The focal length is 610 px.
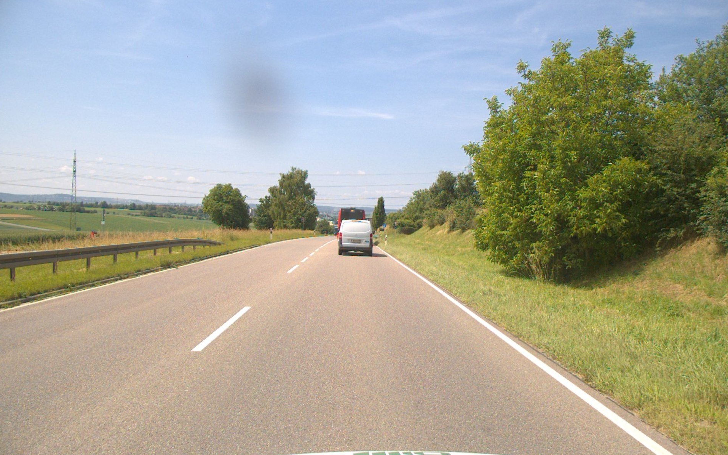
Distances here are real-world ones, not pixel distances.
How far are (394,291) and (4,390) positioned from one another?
983cm

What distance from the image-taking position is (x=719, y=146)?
63.0 ft

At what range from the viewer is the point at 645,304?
13.4 metres

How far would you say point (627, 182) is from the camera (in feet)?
55.9

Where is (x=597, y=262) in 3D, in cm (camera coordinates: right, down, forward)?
(732, 105, 1916)

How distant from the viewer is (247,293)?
540 inches

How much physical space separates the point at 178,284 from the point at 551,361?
10.8 m

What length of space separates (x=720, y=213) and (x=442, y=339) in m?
9.44

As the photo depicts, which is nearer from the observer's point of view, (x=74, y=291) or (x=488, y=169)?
(x=74, y=291)

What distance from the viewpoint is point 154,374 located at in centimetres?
623

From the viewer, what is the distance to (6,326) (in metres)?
9.14

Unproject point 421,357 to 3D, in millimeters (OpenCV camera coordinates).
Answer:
(675, 1450, 7215)

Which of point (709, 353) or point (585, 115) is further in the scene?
point (585, 115)

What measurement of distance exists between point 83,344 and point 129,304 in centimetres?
387

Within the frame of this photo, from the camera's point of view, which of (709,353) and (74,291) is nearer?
(709,353)

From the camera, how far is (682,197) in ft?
54.2

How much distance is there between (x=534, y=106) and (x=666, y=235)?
7.39 meters

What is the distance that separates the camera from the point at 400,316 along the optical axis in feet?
34.4

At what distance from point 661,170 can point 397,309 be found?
9.85 m

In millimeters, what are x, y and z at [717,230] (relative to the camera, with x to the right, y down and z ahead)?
(7940, 54, 13746)

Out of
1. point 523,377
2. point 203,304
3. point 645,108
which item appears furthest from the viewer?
point 645,108

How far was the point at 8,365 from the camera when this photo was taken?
21.6ft

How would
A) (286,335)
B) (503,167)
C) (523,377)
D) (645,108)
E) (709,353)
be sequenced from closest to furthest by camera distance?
(523,377), (709,353), (286,335), (645,108), (503,167)
